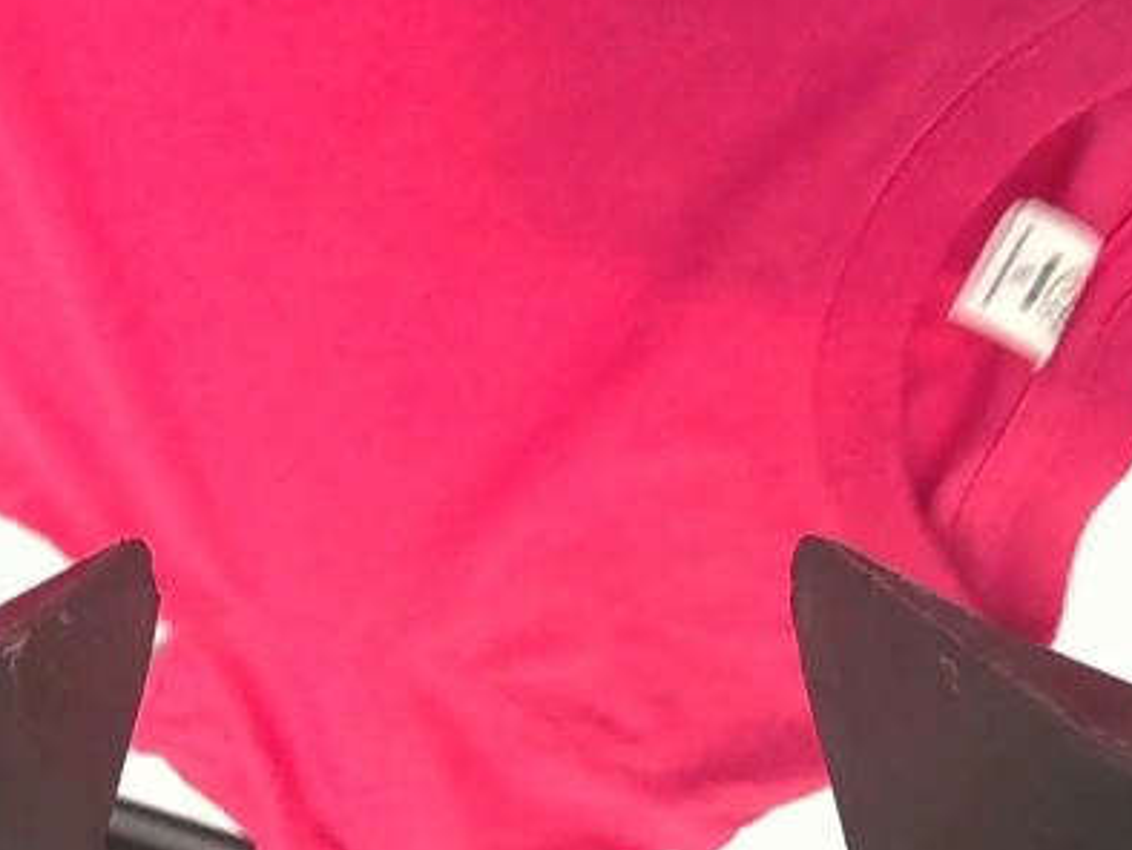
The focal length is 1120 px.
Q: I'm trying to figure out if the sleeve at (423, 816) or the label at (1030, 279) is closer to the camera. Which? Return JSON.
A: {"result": "label"}
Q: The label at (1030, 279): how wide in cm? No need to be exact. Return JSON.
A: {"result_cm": 2}
